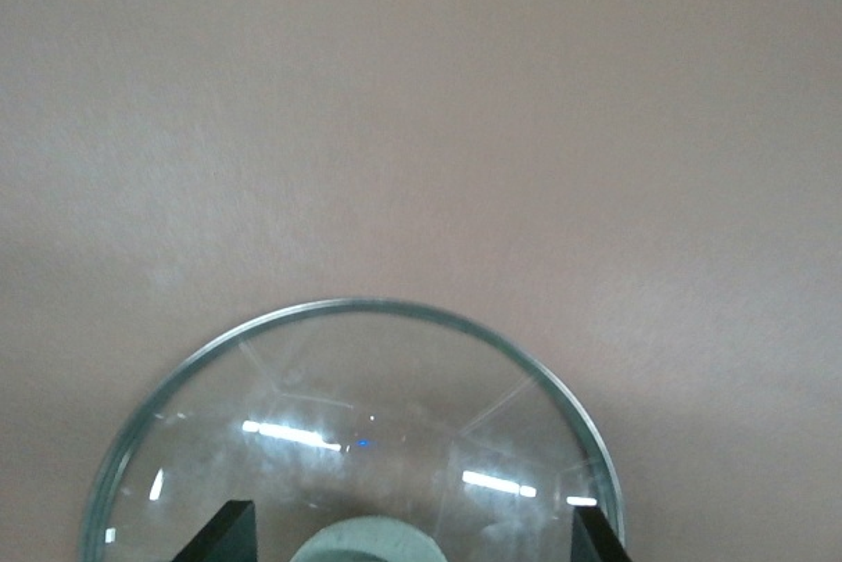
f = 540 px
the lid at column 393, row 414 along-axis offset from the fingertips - 3.3 inches
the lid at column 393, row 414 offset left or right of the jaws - 0.6 inches left
